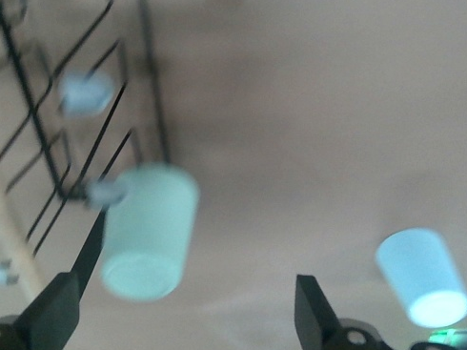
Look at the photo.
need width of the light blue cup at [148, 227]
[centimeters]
The real-world width of the light blue cup at [148, 227] is close to 6.5 cm.

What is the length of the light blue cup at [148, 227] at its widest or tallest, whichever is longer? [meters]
Taking its longest dimension, the light blue cup at [148, 227] measures about 0.113 m.

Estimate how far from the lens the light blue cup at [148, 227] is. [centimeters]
From the lens, the light blue cup at [148, 227] is about 26.8 cm away.

